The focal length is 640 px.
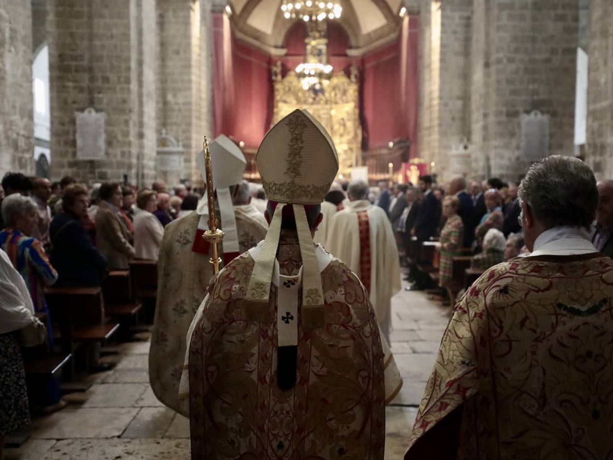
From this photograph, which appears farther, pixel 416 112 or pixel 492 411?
pixel 416 112

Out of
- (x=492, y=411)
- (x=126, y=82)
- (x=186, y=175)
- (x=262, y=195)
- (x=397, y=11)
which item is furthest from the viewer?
(x=397, y=11)

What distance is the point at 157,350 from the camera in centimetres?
417

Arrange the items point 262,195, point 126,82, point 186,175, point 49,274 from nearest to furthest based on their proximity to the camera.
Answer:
point 49,274 → point 262,195 → point 126,82 → point 186,175

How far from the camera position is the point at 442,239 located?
7.50 metres

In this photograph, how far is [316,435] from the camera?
218cm

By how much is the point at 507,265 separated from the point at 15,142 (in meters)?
8.67

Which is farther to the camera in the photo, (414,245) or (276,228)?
(414,245)

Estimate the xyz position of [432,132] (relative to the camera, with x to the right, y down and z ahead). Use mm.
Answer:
(3553, -2740, 18023)

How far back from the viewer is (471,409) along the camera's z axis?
72.5 inches

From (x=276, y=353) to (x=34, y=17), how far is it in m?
21.3

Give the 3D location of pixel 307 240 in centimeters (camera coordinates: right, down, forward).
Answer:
(0, 4, 218)

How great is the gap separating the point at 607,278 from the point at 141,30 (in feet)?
40.0

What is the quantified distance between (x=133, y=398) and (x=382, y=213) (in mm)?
2477

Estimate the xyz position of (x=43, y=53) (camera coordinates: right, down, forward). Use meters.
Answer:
(-9.25, -6.22, 22.98)

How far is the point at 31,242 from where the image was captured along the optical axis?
4.22 meters

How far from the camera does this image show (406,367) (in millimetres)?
5727

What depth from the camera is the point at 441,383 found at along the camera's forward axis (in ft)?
5.97

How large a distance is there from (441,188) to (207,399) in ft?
36.2

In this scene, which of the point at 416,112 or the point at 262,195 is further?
the point at 416,112

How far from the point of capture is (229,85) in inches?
865

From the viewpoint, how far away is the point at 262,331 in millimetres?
2182

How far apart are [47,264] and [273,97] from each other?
23325 mm
